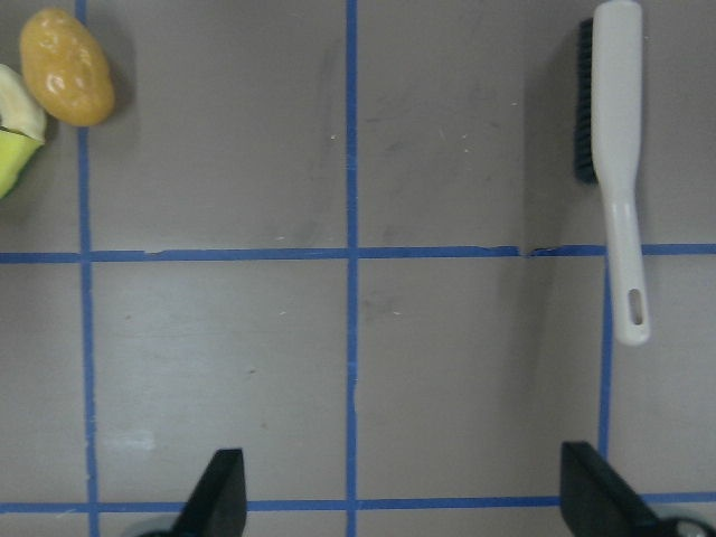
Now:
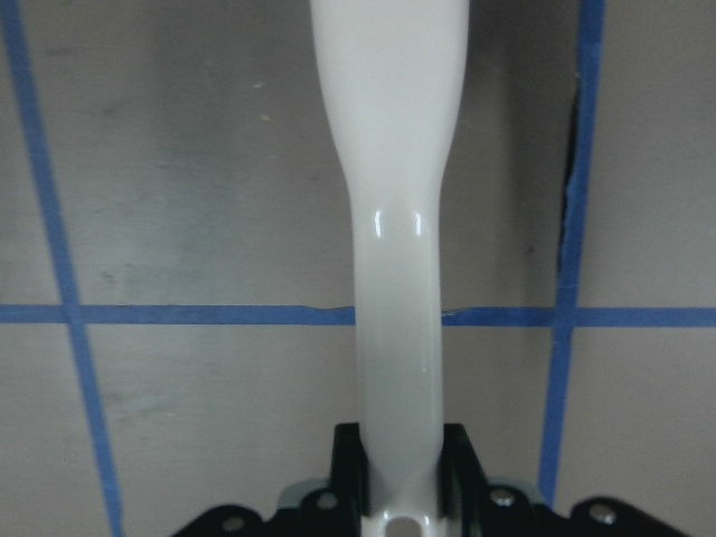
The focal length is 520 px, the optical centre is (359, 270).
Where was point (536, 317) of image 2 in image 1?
[595, 254]
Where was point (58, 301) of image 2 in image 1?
[345, 245]
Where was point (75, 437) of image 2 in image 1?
[337, 331]
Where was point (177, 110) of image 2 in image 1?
[424, 148]
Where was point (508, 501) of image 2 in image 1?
on the gripper
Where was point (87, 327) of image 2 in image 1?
[358, 260]
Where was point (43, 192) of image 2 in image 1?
[349, 187]
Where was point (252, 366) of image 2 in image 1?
[446, 283]
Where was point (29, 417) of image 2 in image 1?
[312, 318]
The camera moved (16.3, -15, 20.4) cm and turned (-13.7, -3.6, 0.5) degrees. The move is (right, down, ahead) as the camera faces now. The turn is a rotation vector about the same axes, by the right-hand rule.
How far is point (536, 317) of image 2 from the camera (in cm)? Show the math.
Match in image 1: (595, 254)
Lens distortion: small
Corrected for the turn = (595, 254) rotated by (13.7, 3.6, -0.5) degrees = (645, 121)
Parallax in y = 121 − 317 = -196 px
Pixels from centre = 121 − 270 = -149 px
Depth = (focal length × move down − pixels from centre × move ahead) ÷ parallax = (520 × (-15) − (-149) × 20.4) ÷ (-196) = (-7800 − (-3039.6)) ÷ (-196) = -4760.4 ÷ (-196) = 24.3 cm
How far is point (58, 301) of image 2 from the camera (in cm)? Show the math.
Match in image 1: (345, 245)
Lens distortion: small
Corrected for the turn = (345, 245) rotated by (13.7, 3.6, -0.5) degrees = (377, 116)
Parallax in x = 377 − 58 = 319 px
Pixels from centre = 377 − 359 = 18 px
Depth = (focal length × move right − pixels from centre × move ahead) ÷ parallax = (520 × 16.3 − 18 × 20.4) ÷ 319 = (8476 − 367.2) ÷ 319 = 8108.8 ÷ 319 = 25.4 cm
